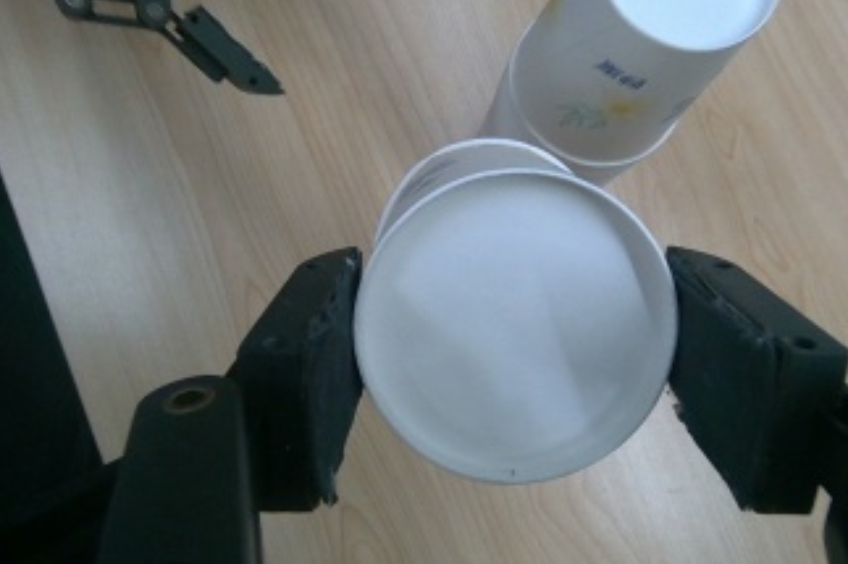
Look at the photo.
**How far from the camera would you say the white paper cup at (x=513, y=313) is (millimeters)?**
89

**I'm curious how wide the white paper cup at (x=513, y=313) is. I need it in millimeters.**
49

